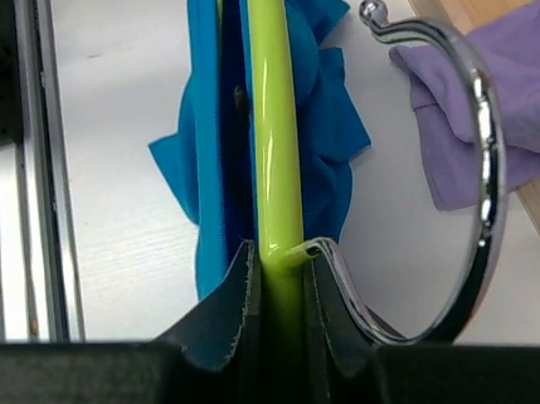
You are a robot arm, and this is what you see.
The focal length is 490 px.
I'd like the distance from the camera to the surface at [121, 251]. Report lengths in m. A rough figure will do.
Approx. 0.46 m

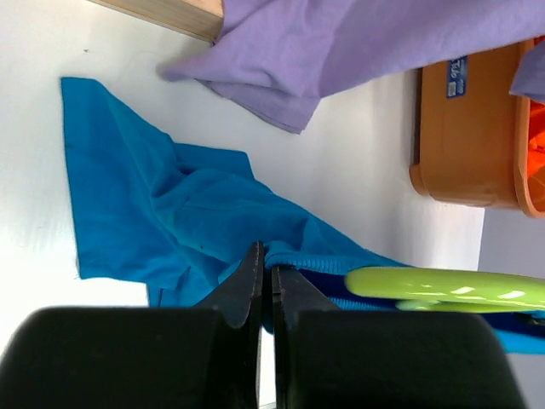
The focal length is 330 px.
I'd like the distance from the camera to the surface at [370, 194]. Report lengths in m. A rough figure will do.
Approx. 0.49 m

